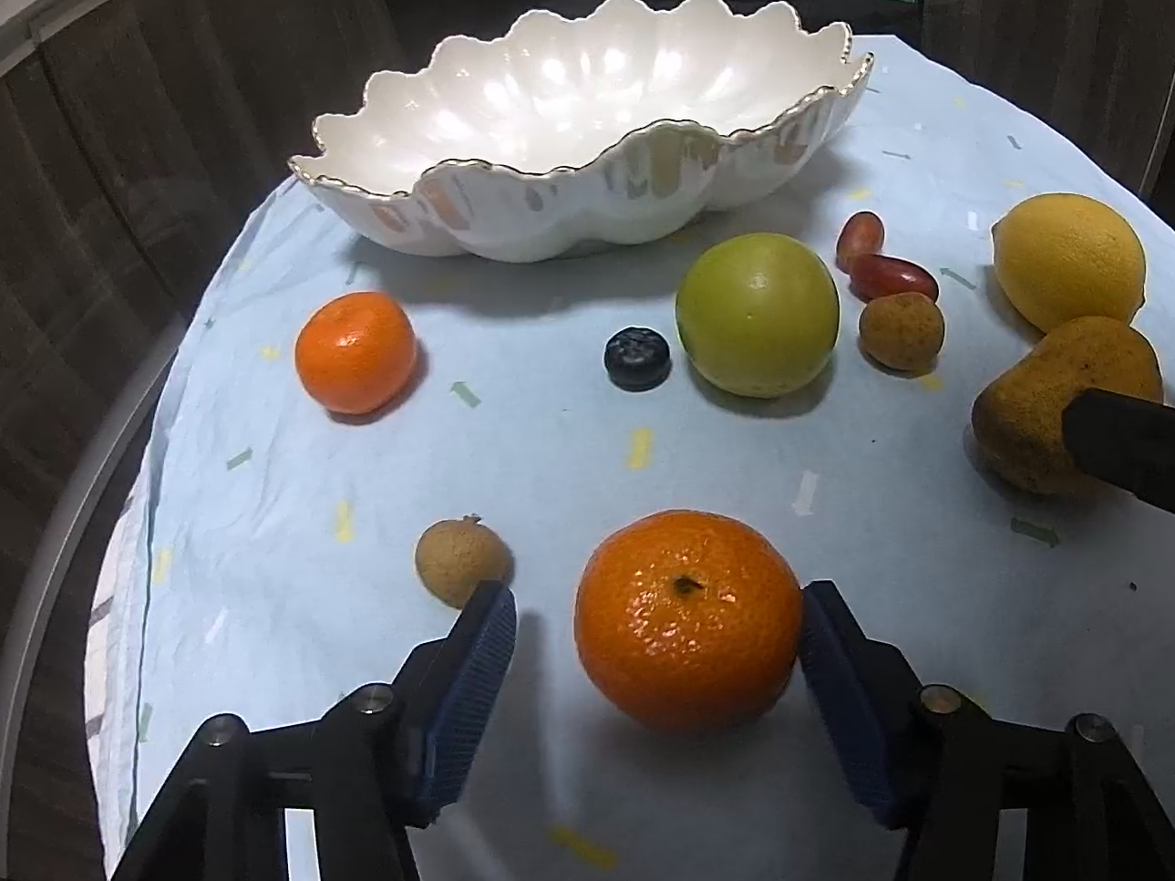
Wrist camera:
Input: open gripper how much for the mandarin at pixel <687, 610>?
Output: about 0.043 m
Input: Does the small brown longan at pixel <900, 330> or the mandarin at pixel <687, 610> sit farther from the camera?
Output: the small brown longan
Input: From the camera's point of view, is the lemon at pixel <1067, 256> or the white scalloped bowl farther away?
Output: the white scalloped bowl
